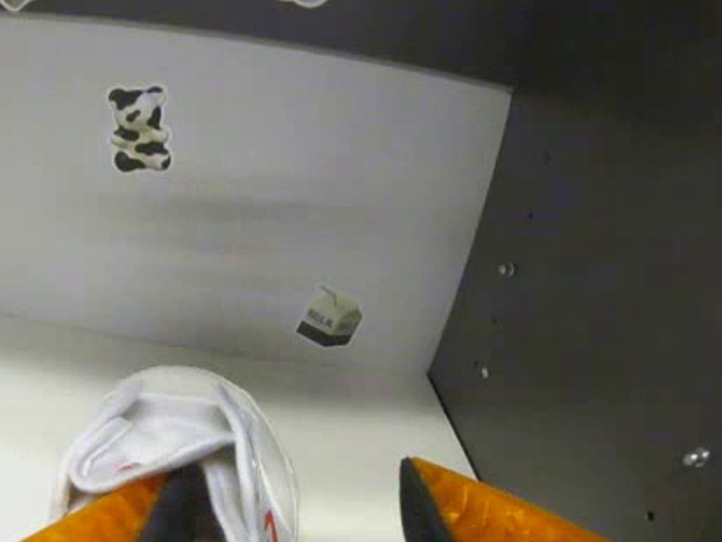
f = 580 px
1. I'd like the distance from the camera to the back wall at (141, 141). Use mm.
274 millimetres.
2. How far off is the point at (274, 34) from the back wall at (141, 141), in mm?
96 millimetres.
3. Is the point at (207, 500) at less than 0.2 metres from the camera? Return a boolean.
True
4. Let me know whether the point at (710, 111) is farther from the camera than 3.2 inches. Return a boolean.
True
